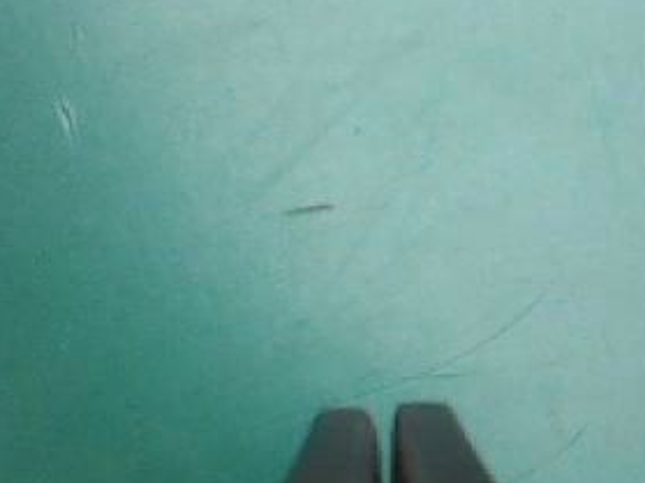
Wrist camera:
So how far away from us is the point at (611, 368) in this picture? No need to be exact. 0.21 meters
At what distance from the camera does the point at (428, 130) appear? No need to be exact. 0.22 meters
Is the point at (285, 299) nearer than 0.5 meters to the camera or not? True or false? true
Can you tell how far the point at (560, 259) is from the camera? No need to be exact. 0.21 meters
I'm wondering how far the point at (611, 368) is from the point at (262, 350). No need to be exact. 0.06 meters
